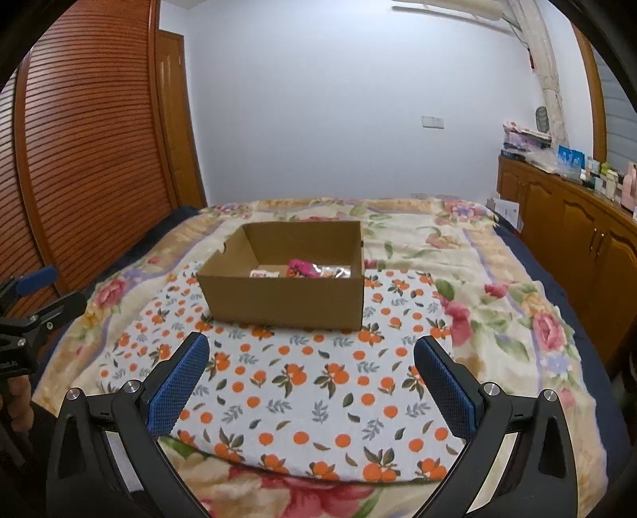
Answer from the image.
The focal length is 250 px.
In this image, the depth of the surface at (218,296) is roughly 44.7 cm.
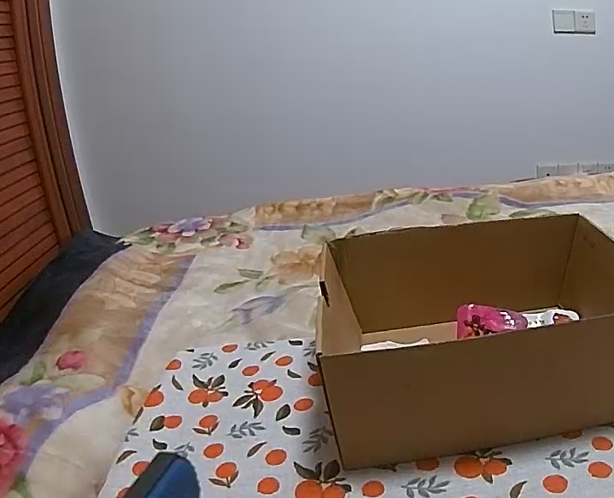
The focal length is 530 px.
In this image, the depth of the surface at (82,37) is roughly 184.0 cm.
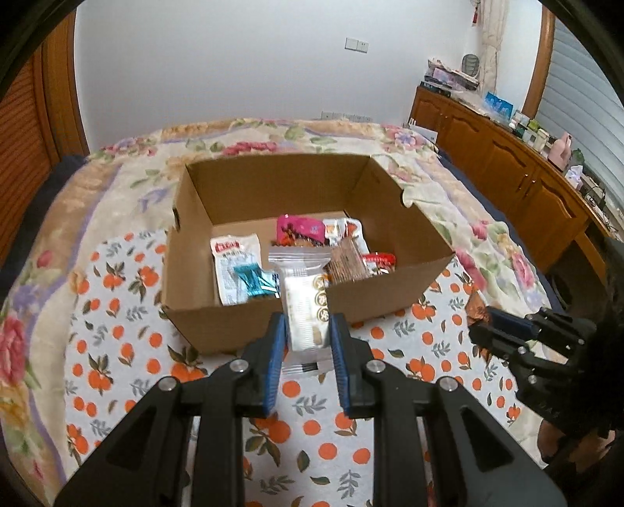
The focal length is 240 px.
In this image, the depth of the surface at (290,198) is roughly 40.8 cm.
